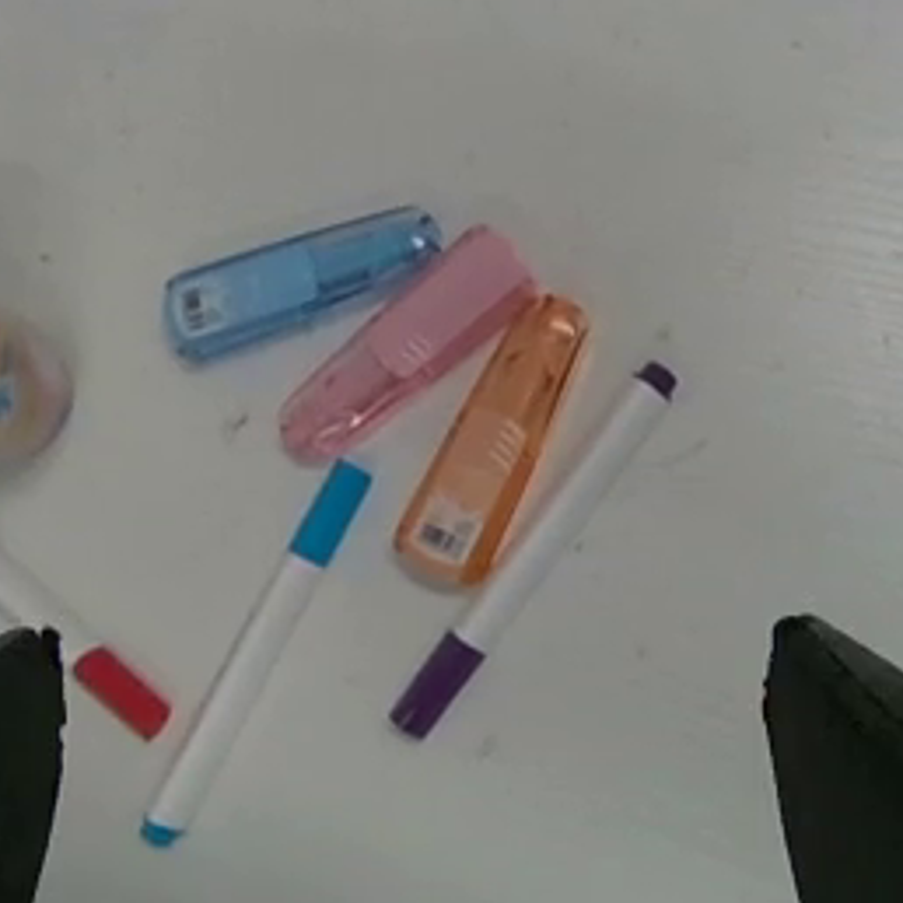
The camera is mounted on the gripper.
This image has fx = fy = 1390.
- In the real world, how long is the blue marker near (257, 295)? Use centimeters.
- 8.5cm.
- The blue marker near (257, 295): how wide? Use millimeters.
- 25mm.
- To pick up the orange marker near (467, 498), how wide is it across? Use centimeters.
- 2.5cm.
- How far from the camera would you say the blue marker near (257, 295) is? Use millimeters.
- 403mm.
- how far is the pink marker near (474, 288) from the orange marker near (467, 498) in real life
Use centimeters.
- 5.9cm.
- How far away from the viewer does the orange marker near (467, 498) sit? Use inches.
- 14.9in.
